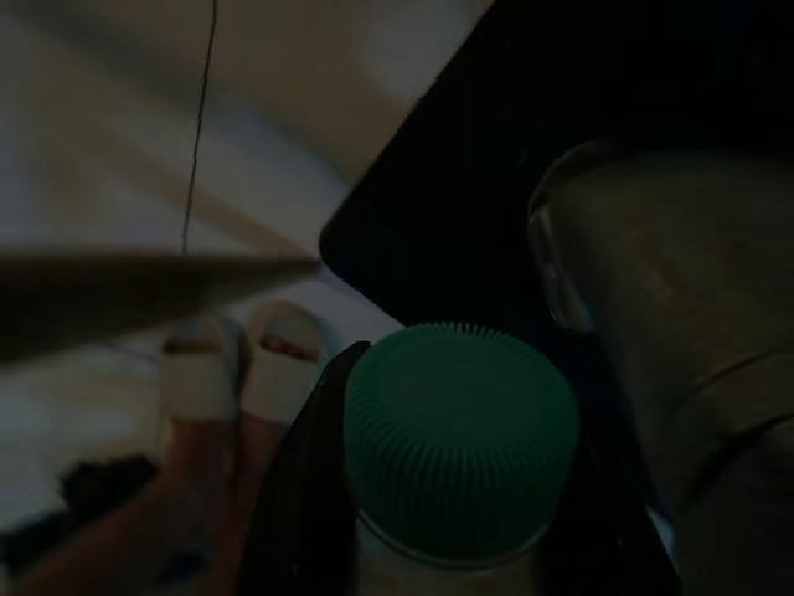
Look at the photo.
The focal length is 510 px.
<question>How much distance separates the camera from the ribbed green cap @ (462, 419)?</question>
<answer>The camera sees the ribbed green cap @ (462, 419) at a depth of 6.3 cm.</answer>
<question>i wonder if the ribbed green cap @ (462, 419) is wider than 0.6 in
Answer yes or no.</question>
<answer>Yes</answer>
